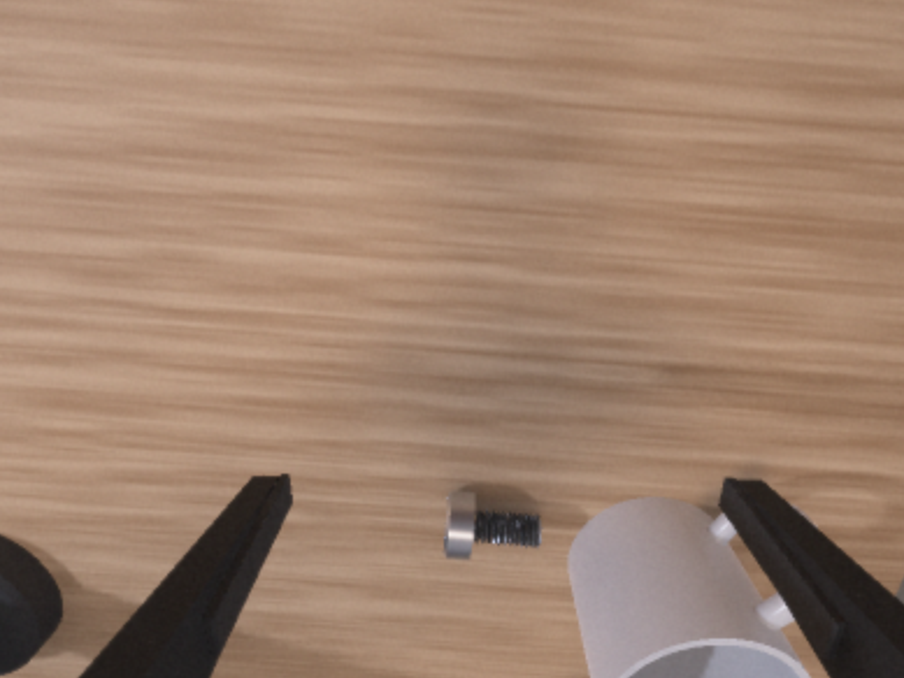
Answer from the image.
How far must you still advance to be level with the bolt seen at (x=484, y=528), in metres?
0.088
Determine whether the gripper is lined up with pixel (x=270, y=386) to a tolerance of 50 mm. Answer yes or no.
no
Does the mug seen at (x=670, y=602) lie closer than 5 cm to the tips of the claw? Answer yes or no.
no
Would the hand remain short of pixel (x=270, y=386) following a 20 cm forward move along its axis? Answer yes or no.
no
